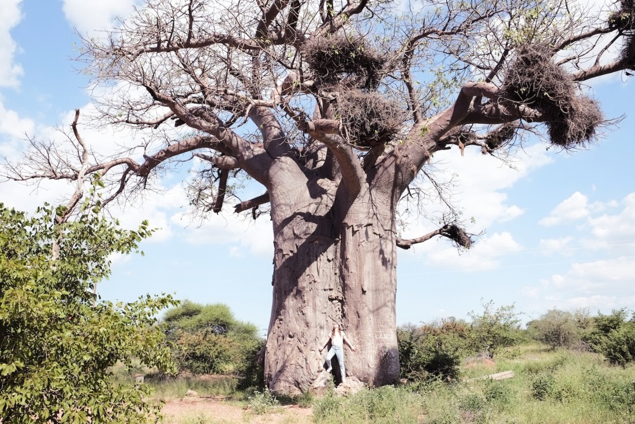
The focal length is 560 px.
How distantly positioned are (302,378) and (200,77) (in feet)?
15.8

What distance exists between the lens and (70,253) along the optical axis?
167 inches

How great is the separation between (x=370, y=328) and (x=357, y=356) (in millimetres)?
463

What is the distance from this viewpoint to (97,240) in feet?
14.1

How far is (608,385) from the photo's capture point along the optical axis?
7.36 m

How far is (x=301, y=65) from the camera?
303 inches

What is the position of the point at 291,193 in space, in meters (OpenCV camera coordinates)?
(-0.44, -0.31, 9.27)

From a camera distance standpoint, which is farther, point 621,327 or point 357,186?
point 621,327

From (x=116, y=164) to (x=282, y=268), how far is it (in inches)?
140

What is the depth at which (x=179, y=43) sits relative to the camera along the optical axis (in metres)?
8.62

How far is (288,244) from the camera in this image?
9.07 metres

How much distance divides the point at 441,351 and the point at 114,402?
292 inches

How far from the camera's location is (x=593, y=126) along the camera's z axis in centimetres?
793

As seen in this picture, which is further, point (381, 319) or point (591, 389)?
point (381, 319)

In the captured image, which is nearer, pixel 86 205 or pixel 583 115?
pixel 86 205

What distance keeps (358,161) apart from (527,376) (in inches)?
191

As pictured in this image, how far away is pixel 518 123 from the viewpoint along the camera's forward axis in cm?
1008

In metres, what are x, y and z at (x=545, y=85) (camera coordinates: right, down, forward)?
(2.92, -1.61, 7.13)

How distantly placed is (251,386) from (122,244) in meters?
6.30

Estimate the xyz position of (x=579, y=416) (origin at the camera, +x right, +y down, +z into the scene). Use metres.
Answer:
(2.89, 2.25, 6.17)

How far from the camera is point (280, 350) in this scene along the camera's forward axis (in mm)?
8750

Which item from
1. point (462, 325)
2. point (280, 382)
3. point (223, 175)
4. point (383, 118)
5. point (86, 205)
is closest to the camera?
point (86, 205)

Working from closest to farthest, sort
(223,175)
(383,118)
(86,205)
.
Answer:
(86,205), (383,118), (223,175)
